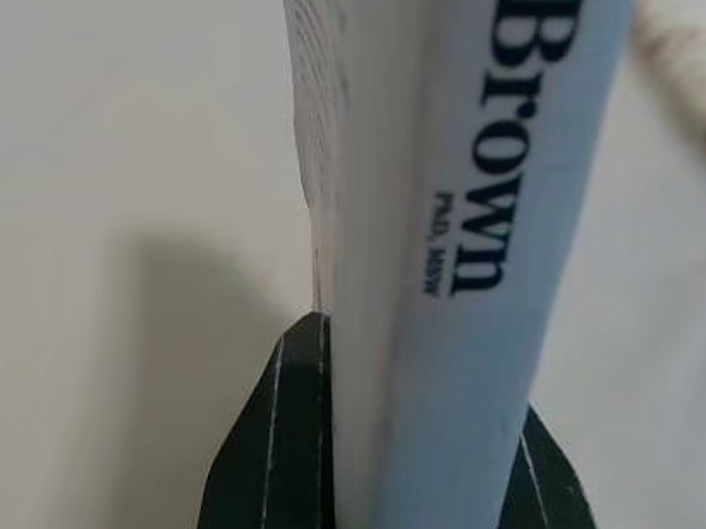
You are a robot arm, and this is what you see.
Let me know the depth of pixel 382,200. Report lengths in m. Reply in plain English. Pixel 382,200 has a depth from the camera of 0.052 m.
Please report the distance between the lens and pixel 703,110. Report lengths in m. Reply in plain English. The depth of pixel 703,110 is 0.609 m.
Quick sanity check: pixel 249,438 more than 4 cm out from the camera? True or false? True.
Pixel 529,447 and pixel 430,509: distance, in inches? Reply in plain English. distance from pixel 529,447 to pixel 430,509 is roughly 0.8 in
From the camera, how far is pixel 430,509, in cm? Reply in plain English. Pixel 430,509 has a depth from the camera of 5.9 cm.
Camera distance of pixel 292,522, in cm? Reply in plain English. Pixel 292,522 sits 6.5 cm from the camera.
